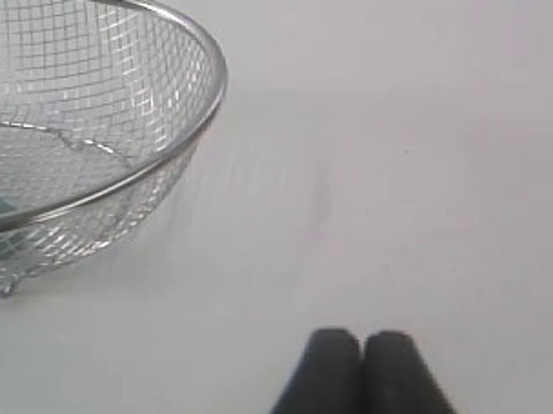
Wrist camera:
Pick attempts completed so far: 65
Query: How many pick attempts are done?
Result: 65 pick attempts have been completed so far.
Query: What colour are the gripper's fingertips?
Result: Dark grey or black.
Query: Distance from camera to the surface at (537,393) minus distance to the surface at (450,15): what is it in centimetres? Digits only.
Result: -24.2
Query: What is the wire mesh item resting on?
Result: The wire mesh basket is on a plain white surface.
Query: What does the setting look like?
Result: It is a plain, pale, mostly empty surface with a whitish background.
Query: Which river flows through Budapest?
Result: The Danube.
